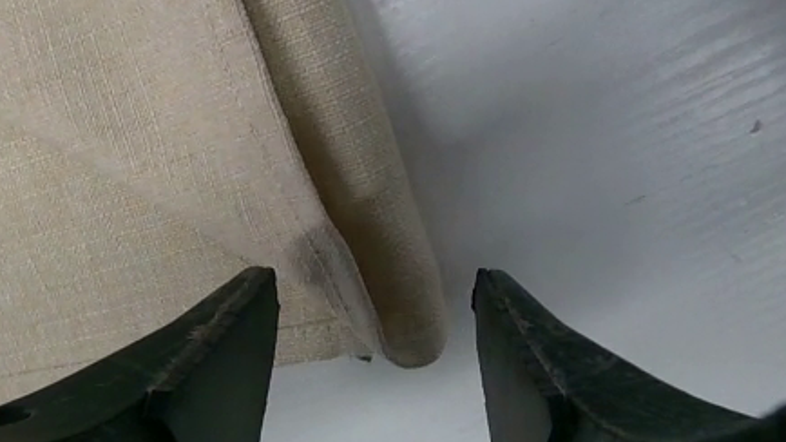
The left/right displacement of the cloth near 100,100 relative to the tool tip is 3 in to the left.
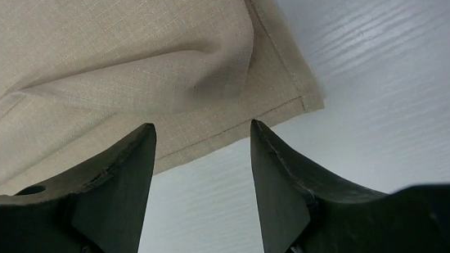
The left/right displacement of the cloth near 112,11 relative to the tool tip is 2 in to the left.
